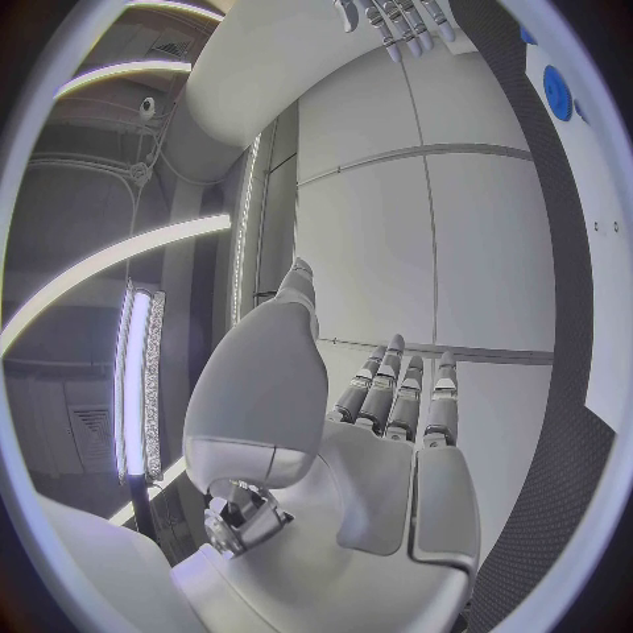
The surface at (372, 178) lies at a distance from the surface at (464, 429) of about 112 cm.
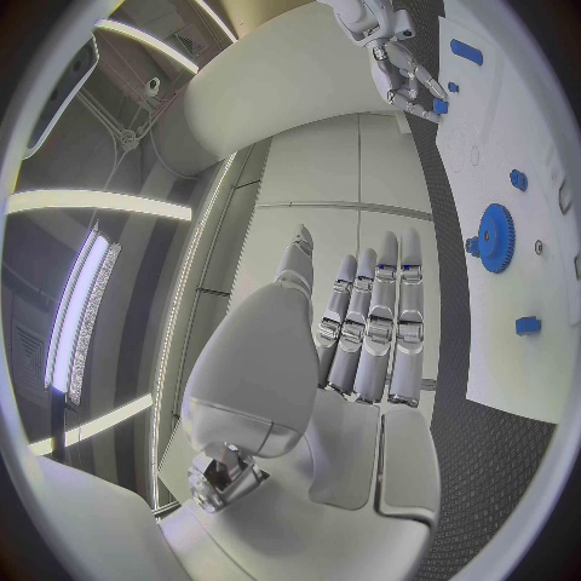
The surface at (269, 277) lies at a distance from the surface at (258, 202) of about 56 cm.
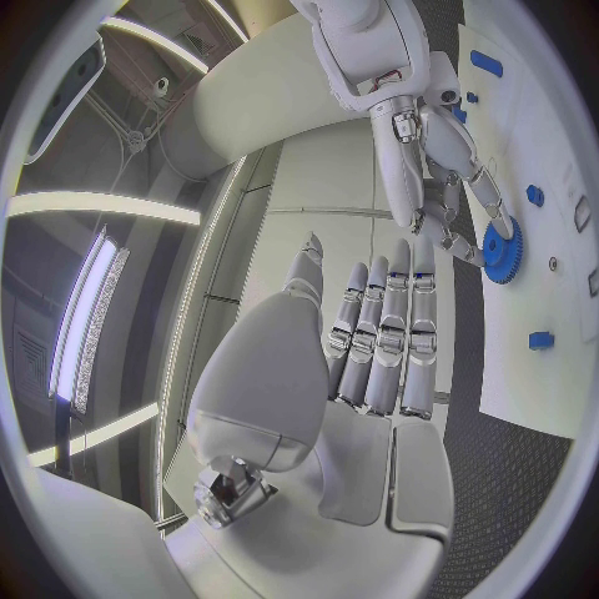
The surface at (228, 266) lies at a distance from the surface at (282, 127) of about 124 cm.
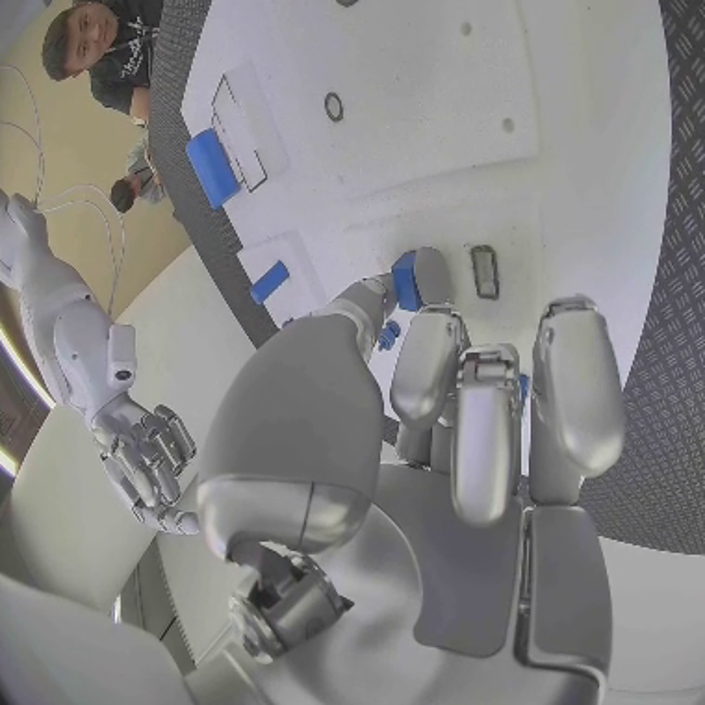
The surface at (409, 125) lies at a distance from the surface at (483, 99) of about 3 cm.
